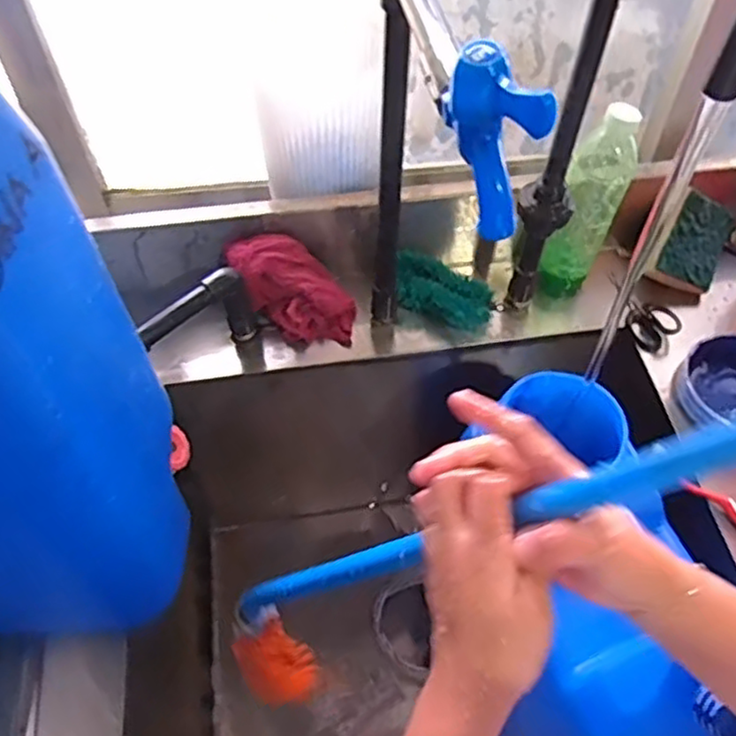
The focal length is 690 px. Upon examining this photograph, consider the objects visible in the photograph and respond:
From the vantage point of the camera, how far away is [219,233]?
0.706m

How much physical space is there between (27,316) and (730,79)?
34.6cm

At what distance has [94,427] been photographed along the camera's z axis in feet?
1.270

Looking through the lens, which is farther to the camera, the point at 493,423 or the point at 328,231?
the point at 328,231

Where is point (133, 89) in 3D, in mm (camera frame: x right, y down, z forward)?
(-246, -292, 753)

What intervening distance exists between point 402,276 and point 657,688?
44.7 cm

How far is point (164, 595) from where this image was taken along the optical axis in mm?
546

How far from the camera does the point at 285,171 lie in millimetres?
698

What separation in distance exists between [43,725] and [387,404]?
2.154 ft

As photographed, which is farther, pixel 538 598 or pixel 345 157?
pixel 345 157

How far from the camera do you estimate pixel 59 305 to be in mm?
349

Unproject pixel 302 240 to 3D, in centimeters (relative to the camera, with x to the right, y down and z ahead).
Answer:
(-6.7, -13.2, 72.6)

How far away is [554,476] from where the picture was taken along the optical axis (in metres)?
0.385

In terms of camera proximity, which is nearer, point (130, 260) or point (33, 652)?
point (33, 652)

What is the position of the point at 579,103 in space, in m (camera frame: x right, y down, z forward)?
(0.169, -0.209, 0.550)

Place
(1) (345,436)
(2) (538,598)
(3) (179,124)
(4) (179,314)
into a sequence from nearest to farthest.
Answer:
1. (2) (538,598)
2. (4) (179,314)
3. (3) (179,124)
4. (1) (345,436)

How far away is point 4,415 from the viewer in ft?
1.078

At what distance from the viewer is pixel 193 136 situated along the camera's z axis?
2.612 feet

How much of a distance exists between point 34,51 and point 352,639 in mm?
731

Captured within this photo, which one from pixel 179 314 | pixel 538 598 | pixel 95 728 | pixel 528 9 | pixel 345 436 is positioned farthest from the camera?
pixel 345 436

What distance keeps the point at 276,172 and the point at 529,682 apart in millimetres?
541

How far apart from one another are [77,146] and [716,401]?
72.6cm

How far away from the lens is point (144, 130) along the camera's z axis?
2.571 ft
